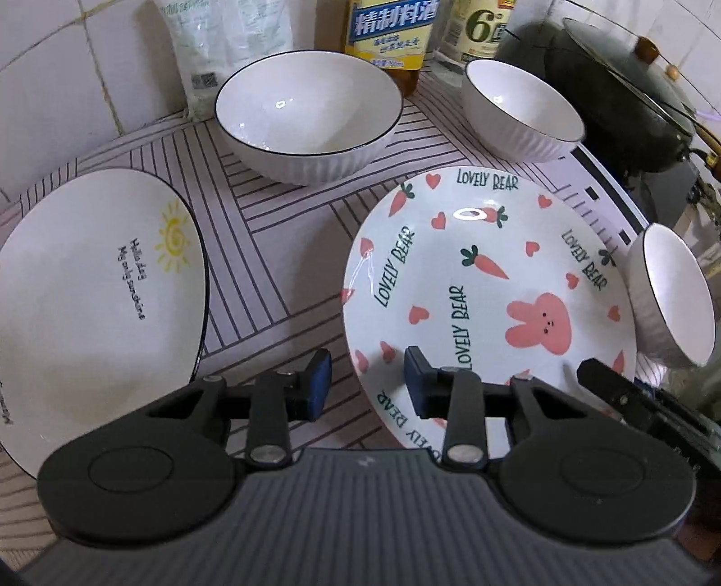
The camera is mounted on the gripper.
Question: Point to the white sun plate, then give the depth in cm. (Use "null" if it's out of view.)
Answer: (x=94, y=288), 16 cm

Question: Find the depth of pixel (x=236, y=196). Measure in cm. No need to be exact. Number only.
Answer: 21

Question: So how far away from us is the plastic bag in this picture? Measure in cm. No need to be exact. Number only. (Use "null" if it's out of view.)
Answer: 17

